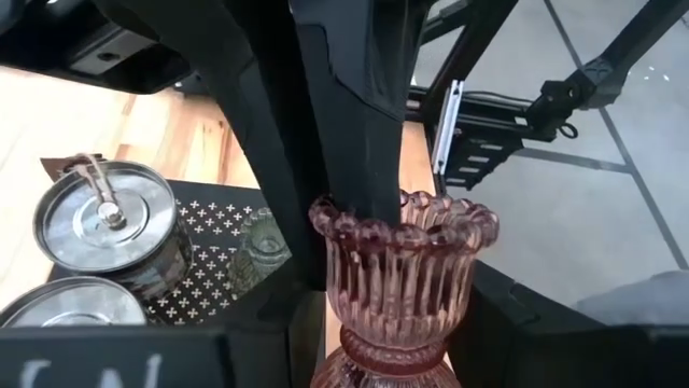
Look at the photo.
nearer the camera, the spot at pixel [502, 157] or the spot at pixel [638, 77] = the spot at pixel [502, 157]
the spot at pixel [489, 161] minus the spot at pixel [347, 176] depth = 67.2 cm
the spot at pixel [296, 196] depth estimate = 7.8 cm
